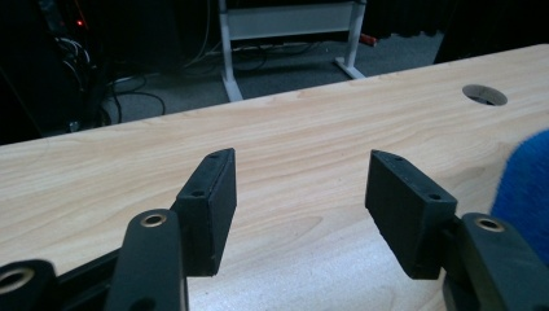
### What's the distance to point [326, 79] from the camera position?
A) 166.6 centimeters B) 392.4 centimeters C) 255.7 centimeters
A) 166.6 centimeters

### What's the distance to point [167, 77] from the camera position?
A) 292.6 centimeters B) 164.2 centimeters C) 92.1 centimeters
B) 164.2 centimeters

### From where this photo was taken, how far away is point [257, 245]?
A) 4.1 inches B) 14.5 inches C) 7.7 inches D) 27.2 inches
C) 7.7 inches

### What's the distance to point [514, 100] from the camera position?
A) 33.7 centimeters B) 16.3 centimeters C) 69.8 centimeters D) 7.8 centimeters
A) 33.7 centimeters

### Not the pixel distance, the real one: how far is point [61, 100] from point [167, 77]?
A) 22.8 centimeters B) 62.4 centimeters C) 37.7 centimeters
B) 62.4 centimeters

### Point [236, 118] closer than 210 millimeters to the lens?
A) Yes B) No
B) No

